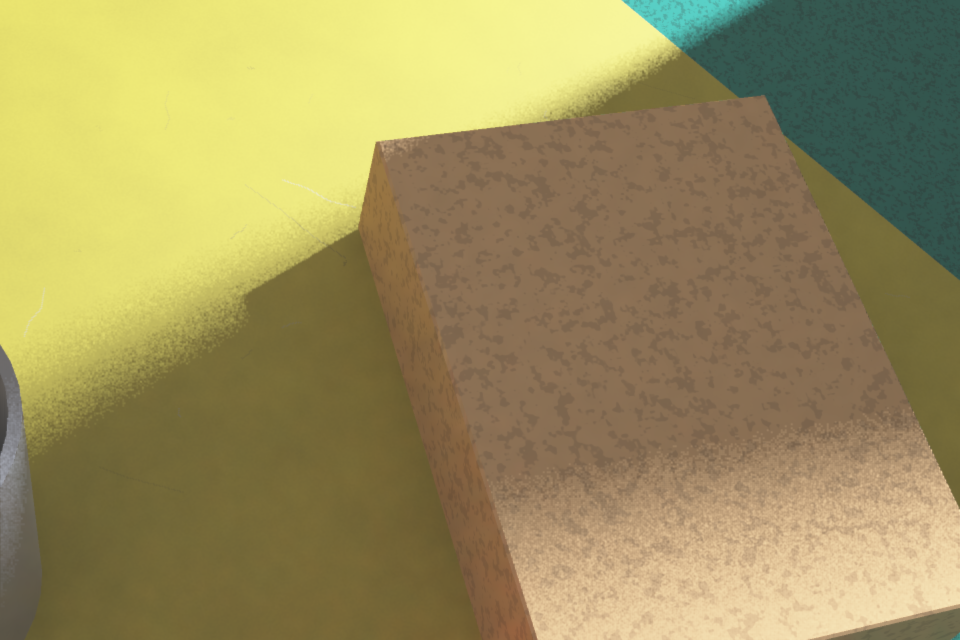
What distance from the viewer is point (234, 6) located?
54.0 cm

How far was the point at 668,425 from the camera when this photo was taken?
43.0 cm

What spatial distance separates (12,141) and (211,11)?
0.09m

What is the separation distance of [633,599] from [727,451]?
0.174 feet

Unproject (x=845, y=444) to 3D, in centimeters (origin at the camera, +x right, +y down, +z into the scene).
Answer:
(10.1, 3.4, 43.7)

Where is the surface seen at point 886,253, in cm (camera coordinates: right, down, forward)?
(13.7, -2.2, 53.5)

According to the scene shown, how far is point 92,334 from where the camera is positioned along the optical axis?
46.4 centimetres

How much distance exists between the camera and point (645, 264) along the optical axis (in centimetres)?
45.7

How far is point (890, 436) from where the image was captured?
44.1cm

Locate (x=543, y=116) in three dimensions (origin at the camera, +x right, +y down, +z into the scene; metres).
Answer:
(0.022, -0.069, 0.540)

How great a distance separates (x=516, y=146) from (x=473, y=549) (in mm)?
122

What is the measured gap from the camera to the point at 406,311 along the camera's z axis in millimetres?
460

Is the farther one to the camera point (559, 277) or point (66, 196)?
point (66, 196)

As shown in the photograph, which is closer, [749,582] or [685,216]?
[749,582]

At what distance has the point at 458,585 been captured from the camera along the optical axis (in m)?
0.44

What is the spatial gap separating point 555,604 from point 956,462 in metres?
0.17

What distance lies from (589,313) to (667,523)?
0.07m

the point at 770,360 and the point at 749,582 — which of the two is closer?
the point at 749,582

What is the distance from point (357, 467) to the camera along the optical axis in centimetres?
45.7

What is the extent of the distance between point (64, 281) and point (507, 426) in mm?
146

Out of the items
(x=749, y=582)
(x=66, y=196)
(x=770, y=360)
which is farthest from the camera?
(x=66, y=196)

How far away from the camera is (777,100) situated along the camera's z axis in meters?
0.56

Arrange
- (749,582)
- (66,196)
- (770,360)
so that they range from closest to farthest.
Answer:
1. (749,582)
2. (770,360)
3. (66,196)
